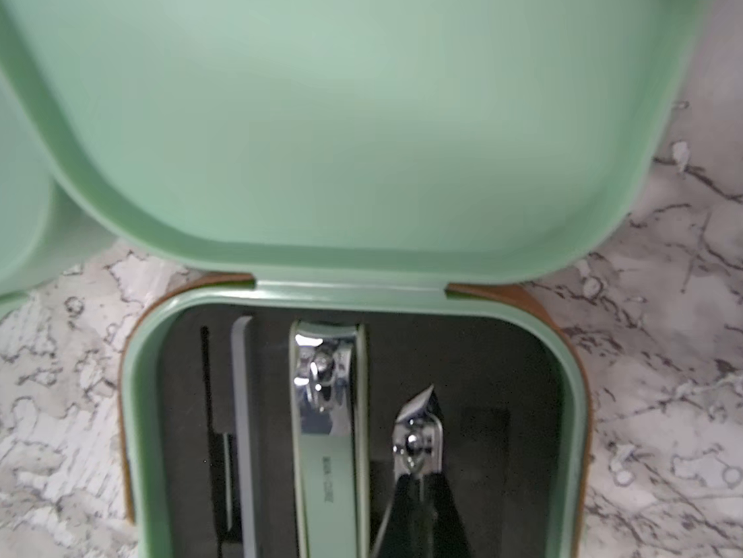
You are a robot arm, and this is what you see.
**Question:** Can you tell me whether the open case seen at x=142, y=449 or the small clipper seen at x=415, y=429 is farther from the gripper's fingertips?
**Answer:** the open case

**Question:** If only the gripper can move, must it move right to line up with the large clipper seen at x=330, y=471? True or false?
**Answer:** false

